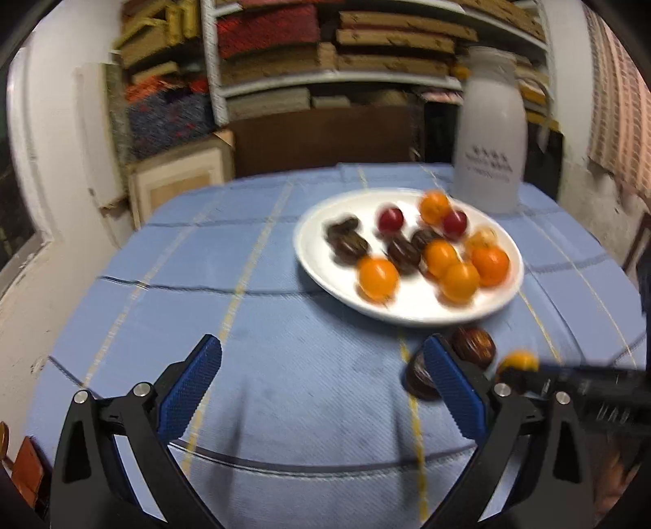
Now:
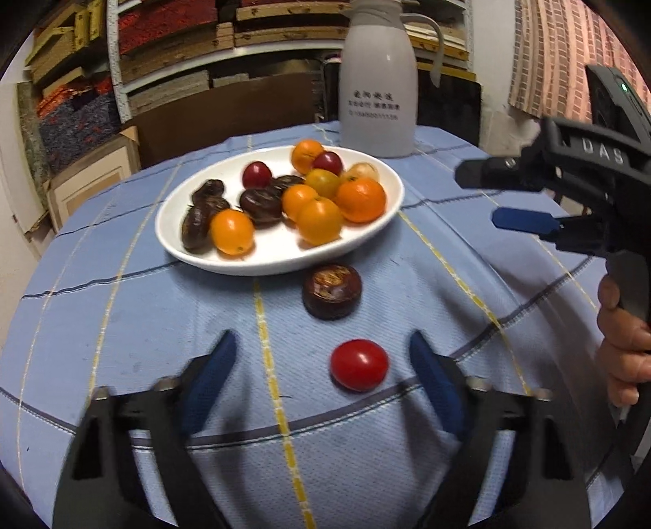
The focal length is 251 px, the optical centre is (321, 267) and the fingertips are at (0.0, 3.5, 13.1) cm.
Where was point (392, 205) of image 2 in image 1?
[516, 275]
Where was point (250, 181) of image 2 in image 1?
[386, 225]
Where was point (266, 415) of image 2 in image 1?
[409, 450]
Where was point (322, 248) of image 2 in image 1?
[467, 311]
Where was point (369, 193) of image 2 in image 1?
[499, 262]
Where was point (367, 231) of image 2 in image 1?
[504, 301]
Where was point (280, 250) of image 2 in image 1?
[425, 305]
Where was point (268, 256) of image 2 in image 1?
[415, 309]
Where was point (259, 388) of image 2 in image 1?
[406, 426]
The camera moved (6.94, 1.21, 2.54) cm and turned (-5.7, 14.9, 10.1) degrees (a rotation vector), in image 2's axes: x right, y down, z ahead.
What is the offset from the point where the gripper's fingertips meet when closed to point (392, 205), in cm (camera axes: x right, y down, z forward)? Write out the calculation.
Same point in image 1: (516, 275)
Lens distortion: too large to triangulate
Depth ≈ 20.8 cm
Right of the camera ≈ 6.1 cm
Down from the camera ≈ -5.4 cm
From the fingertips = (right, down, depth) - fingertips = (6.1, -5.4, 20.8) - (0.0, 3.5, 13.1) = (6.1, -8.9, 7.7) cm
Would the fingertips close on that exact spot? no
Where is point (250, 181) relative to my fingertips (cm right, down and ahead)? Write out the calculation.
Same point in image 1: (386, 225)
Lens distortion: too large to triangulate
Depth ≈ 26.0 cm
Right of the camera ≈ -8.0 cm
Down from the camera ≈ -9.7 cm
From the fingertips = (right, down, depth) - fingertips = (-8.0, -9.7, 26.0) - (0.0, 3.5, 13.1) = (-8.0, -13.2, 12.9) cm
Would the fingertips close on that exact spot? no
